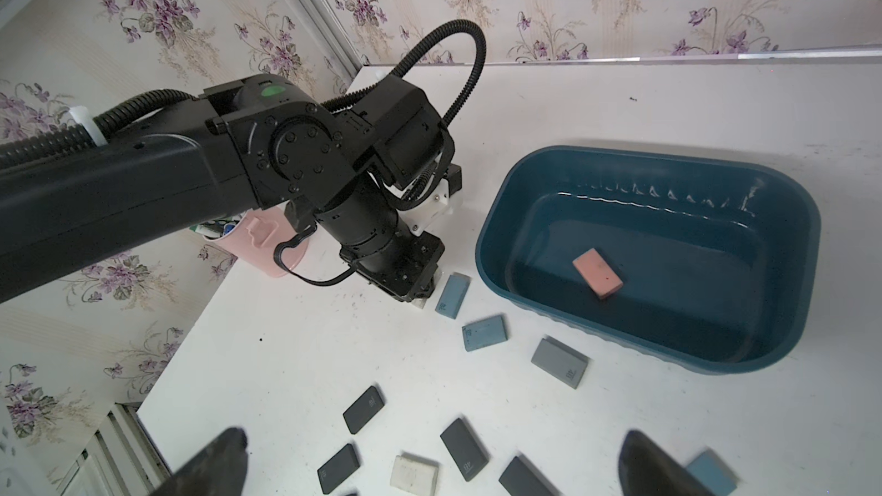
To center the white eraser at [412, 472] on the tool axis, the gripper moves 1 cm to the left and 26 cm down.
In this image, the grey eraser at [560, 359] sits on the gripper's right.
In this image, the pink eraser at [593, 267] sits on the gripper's right.
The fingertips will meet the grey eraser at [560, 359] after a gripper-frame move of 12 cm to the right, 16 cm down and 20 cm forward.
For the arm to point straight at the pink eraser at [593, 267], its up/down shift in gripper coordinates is 10 cm down.
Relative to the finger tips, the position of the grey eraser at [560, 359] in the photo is higher.
